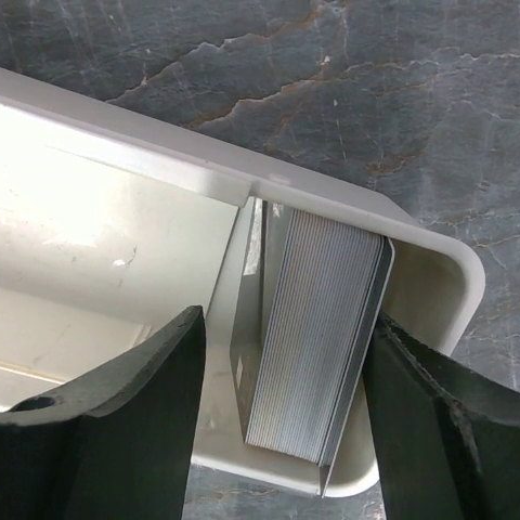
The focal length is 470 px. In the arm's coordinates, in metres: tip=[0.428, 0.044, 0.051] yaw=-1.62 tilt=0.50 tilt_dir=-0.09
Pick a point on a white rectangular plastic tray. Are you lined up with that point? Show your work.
White rectangular plastic tray: pixel (38, 213)
Where the gripper would land: (281, 314)
Error right in the picture: about -0.092 m
Error up in the picture: about 0.021 m
Picture right, in the arm's axes = (cos(yaw), sin(yaw)) = (cos(-1.62), sin(-1.62)) = (-0.049, -0.999)
Picture up, in the arm's axes = (-sin(yaw), cos(yaw)) = (0.999, -0.049)
Move = error right * picture right + error up * picture up = -0.092 * (-0.049, -0.999) + 0.021 * (0.999, -0.049) = (0.025, 0.091) m
Goal = tip + move = (0.428, 0.044) + (0.025, 0.091) = (0.453, 0.135) m
Length of the move = sqrt(0.025^2 + 0.091^2) = 0.094 m
Lined up (within 0.02 m)? 0.094 >= 0.02, so no
